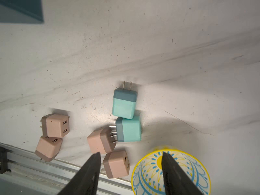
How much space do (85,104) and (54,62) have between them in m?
0.102

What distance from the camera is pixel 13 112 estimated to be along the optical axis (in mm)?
267

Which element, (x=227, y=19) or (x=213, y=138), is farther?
(x=213, y=138)

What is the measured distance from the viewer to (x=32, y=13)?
219mm

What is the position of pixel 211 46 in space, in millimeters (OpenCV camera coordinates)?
(137, -79, 181)

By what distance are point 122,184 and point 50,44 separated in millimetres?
326

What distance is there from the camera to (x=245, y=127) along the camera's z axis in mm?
193

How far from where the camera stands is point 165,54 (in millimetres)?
194

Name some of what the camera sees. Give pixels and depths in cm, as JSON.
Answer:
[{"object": "pink plug", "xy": [100, 142], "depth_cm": 21.2}]

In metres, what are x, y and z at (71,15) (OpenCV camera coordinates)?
(-0.111, -0.144, 0.208)

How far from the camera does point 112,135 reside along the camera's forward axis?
0.729 feet

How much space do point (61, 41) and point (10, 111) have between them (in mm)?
211

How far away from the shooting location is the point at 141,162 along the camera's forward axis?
188 millimetres

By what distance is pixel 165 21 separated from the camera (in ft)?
0.608

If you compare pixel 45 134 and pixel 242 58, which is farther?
pixel 45 134

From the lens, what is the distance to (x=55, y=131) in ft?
0.749

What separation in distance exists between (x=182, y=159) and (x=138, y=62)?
0.626ft

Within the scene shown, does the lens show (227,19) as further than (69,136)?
No
